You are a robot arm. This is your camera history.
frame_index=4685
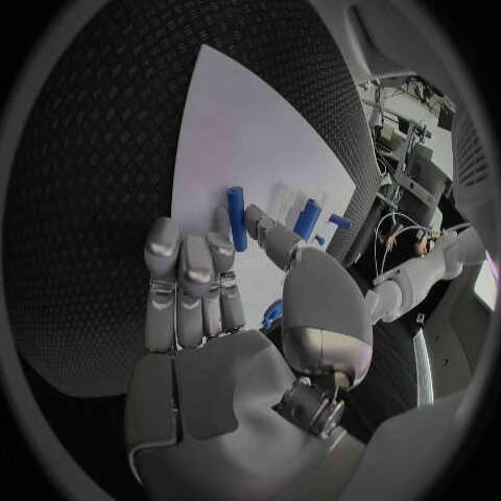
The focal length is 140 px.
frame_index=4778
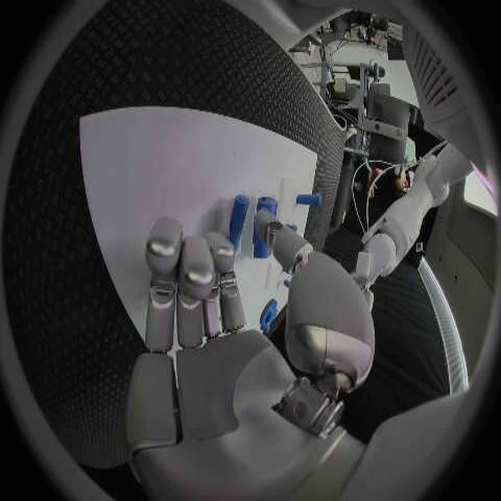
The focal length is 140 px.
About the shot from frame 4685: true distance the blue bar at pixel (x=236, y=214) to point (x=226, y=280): 5 centimetres.
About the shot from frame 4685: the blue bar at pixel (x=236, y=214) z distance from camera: 13 centimetres.
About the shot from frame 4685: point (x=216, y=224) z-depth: 14 centimetres.
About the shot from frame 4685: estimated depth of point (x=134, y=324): 14 centimetres.
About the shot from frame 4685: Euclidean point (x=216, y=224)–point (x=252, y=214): 4 centimetres.
